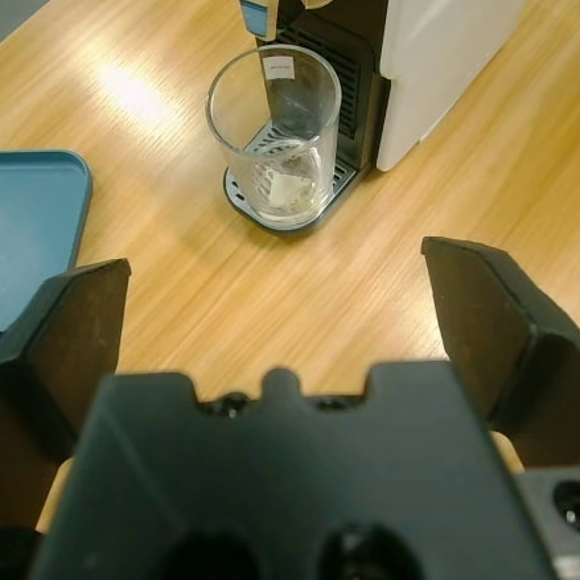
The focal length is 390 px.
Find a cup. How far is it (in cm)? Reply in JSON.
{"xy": [295, 130], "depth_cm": 28.2}
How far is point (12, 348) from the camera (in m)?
0.074
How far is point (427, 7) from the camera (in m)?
0.178
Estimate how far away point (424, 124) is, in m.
0.291
